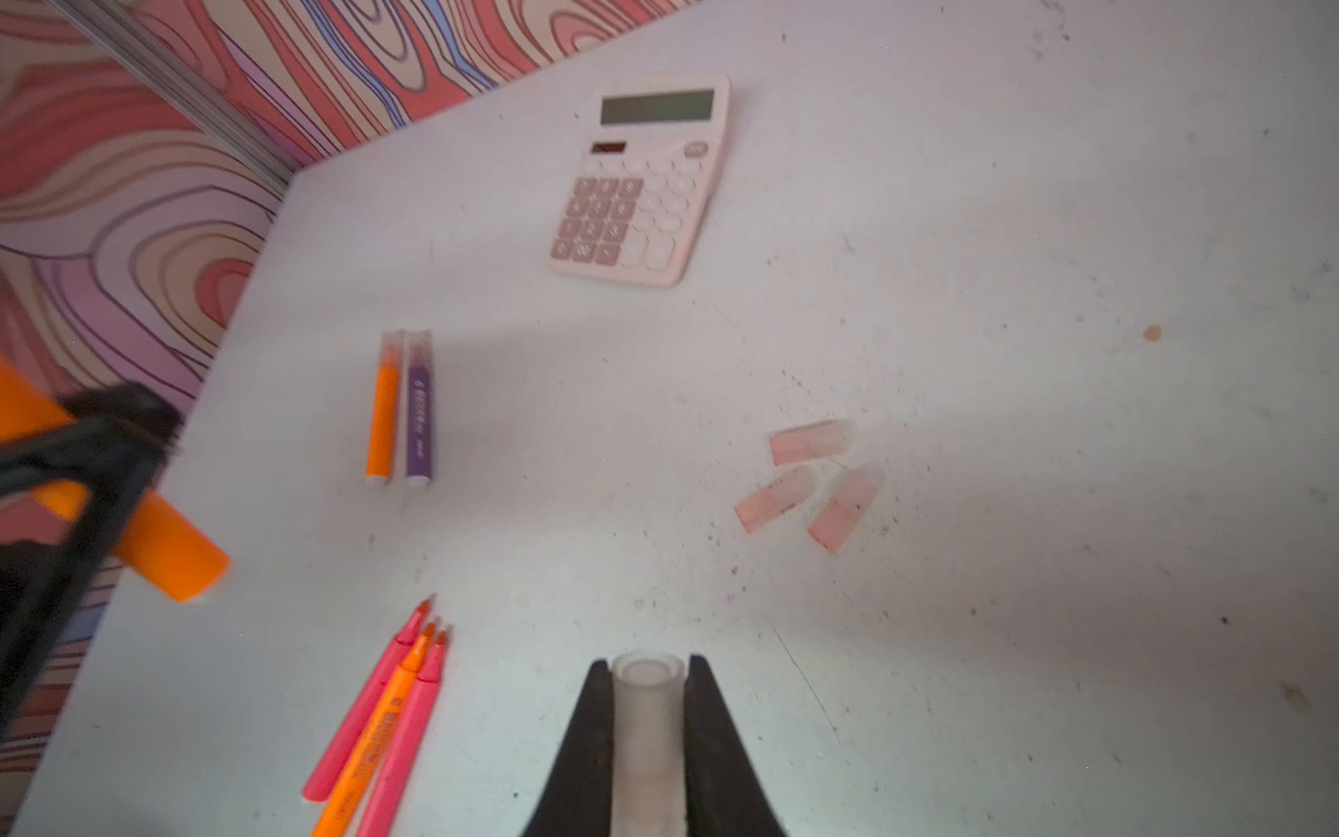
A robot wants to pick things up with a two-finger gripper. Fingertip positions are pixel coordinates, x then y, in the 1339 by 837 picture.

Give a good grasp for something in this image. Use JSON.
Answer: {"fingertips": [[403, 428], [440, 405]]}

